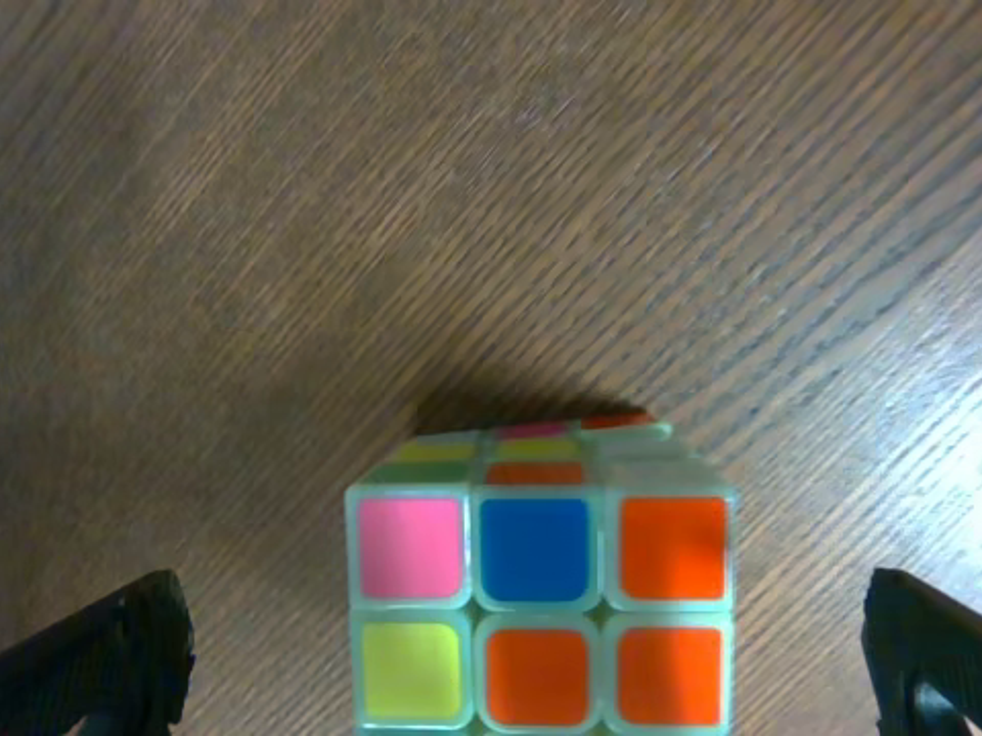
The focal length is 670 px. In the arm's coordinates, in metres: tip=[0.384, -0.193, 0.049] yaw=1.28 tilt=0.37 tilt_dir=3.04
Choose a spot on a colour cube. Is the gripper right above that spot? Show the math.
Colour cube: pixel (541, 532)
Going straight down, the gripper lands at: (508, 607)
Gap right in the picture ≈ 0.005 m
Gap up in the picture ≈ 0.012 m
Picture right, in the arm's axes = (cos(yaw), sin(yaw)) = (cos(1.28), sin(1.28)) = (0.287, 0.958)
Picture up, in the arm's axes = (-sin(yaw), cos(yaw)) = (-0.958, 0.287)
Move = gap right × picture right + gap up × picture up = 0.005 × (0.287, 0.958) + 0.012 × (-0.958, 0.287) = (-0.010, 0.008) m
Goal = tip + move = (0.384, -0.193) + (-0.010, 0.008) = (0.374, -0.185) m
Distance to move = √((-0.010)² + 0.008²) = 0.013 m
Lined up (within 0.02 m)? 0.013 < 0.02, so yes
